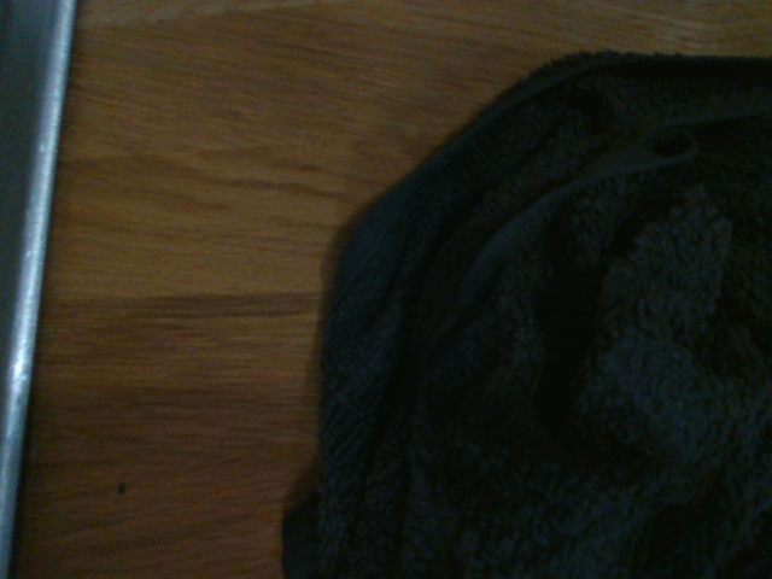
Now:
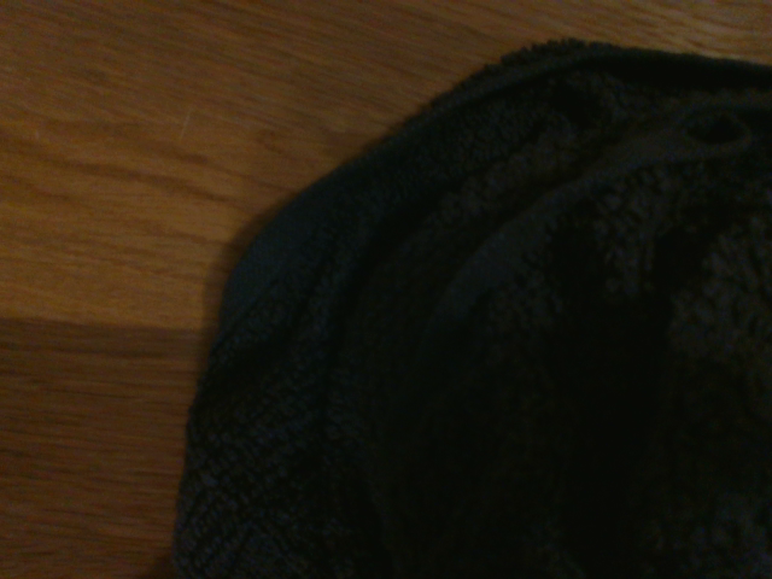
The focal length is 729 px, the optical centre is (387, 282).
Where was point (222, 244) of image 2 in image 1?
[334, 228]
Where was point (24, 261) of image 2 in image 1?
[196, 254]
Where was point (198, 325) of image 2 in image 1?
[324, 288]
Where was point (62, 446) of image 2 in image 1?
[236, 383]
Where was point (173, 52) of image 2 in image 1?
[286, 91]
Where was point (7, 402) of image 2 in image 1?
[195, 355]
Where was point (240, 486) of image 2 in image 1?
[367, 398]
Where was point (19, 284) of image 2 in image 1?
[195, 270]
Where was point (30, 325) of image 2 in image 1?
[205, 299]
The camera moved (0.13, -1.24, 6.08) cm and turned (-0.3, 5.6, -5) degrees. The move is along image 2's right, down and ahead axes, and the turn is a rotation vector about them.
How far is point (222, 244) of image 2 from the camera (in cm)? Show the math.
In image 1: (334, 228)
Lens distortion: small
Without the rotation = (334, 228) rotated by (0.3, -5.6, 5) degrees = (267, 216)
Disparity in x = 267 - 222 = 45 px
Pixels from centre = 267 - 387 = -120 px
Depth = (focal length * move right - pixels from centre * move ahead) / disparity = (729 * 0.13 - (-120) * 6.08) / 45 = (94.77 - (-729.6)) / 45 = 824.37 / 45 = 18.3 cm
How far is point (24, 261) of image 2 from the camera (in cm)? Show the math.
In image 1: (196, 254)
Lens distortion: small
Without the rotation = (196, 254) rotated by (0.3, -5.6, 5) degrees = (121, 229)
Disparity in x = 121 - 24 = 97 px
Pixels from centre = 121 - 387 = -266 px
Depth = (focal length * move right - pixels from centre * move ahead) / disparity = (729 * 0.13 - (-266) * 6.08) / 97 = (94.77 - (-1617.28)) / 97 = 1712.05 / 97 = 17.6 cm
